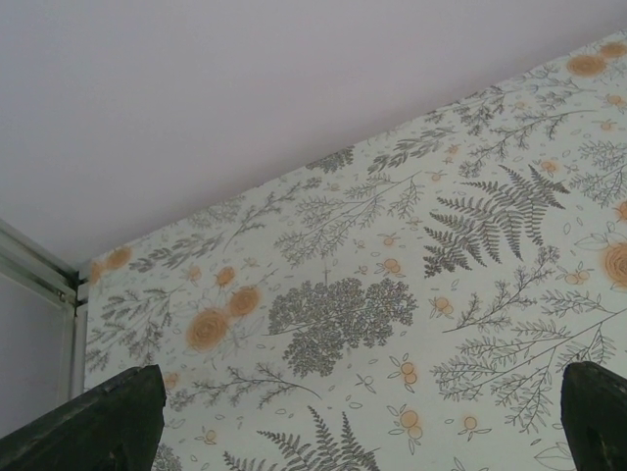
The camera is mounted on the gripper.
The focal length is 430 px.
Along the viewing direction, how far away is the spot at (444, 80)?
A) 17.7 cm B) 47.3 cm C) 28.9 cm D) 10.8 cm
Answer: B
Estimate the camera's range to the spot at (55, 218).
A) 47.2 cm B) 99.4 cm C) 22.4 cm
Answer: A
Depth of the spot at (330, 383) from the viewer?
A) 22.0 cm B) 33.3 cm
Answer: B
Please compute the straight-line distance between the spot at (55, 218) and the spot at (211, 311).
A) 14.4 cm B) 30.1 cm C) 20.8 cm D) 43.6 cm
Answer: C
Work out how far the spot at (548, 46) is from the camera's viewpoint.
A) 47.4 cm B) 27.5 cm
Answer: A
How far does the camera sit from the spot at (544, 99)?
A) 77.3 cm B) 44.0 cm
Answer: B
